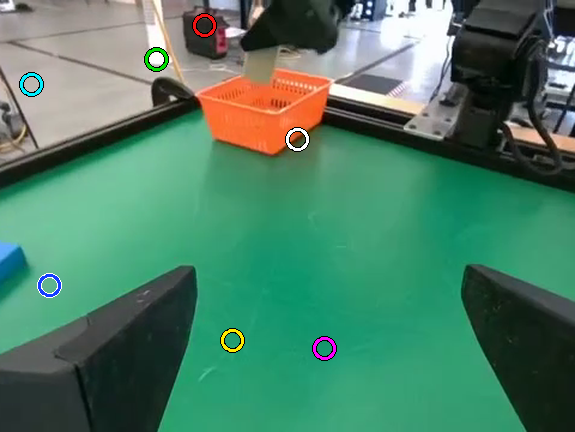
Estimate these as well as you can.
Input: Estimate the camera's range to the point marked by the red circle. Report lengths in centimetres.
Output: 404.2
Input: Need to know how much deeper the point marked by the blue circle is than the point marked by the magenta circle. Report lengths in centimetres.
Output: 3.8
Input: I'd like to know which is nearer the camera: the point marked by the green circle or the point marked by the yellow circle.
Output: point marked by the yellow circle
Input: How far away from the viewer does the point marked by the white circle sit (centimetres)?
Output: 49.0
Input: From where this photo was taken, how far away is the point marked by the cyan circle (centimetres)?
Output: 325.9
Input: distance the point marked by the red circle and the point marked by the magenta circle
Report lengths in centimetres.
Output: 441.6
